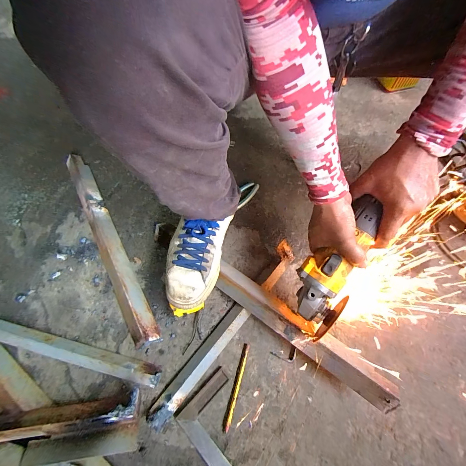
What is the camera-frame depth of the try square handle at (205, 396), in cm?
43.1
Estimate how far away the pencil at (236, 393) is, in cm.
43.6
